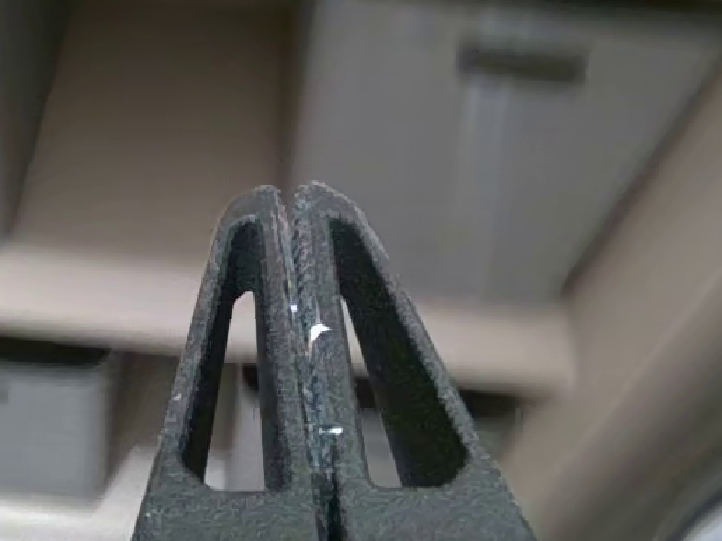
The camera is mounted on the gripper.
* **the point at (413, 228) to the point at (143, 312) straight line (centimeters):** 21.9
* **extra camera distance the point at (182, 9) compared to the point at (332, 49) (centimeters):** 42.3
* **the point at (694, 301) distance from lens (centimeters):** 59.2
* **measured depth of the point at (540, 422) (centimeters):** 80.4
